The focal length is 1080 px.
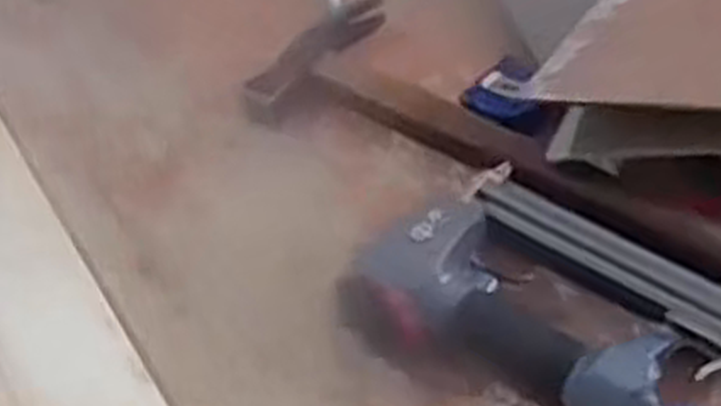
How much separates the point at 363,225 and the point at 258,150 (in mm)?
109

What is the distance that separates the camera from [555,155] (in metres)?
0.750

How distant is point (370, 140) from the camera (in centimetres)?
82.2

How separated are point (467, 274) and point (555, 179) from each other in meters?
0.121

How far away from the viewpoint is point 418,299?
653 mm

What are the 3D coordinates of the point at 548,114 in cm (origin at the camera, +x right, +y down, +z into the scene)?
(13.5, -6.3, 78.1)

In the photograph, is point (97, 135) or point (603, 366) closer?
point (603, 366)

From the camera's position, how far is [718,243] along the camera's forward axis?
713mm

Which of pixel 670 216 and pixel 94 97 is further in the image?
pixel 94 97

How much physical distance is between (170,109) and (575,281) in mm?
350

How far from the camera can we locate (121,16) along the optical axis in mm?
935

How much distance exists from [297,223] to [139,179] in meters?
0.131

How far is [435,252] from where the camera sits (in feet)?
2.260

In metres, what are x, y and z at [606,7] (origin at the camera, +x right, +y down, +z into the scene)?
(0.174, -0.138, 0.778)

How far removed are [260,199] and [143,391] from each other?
184 millimetres

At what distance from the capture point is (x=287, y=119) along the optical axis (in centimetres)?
82.7

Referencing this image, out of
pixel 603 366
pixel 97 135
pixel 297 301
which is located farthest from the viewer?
pixel 97 135

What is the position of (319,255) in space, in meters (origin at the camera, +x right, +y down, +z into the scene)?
(-0.028, 0.037, 0.752)

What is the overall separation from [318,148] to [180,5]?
0.212 m

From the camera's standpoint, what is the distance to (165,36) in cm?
91.3

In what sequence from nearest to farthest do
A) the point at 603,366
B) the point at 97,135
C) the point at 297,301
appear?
the point at 603,366 < the point at 297,301 < the point at 97,135

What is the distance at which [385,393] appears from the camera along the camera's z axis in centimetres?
67.4

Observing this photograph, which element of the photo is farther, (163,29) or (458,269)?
(163,29)
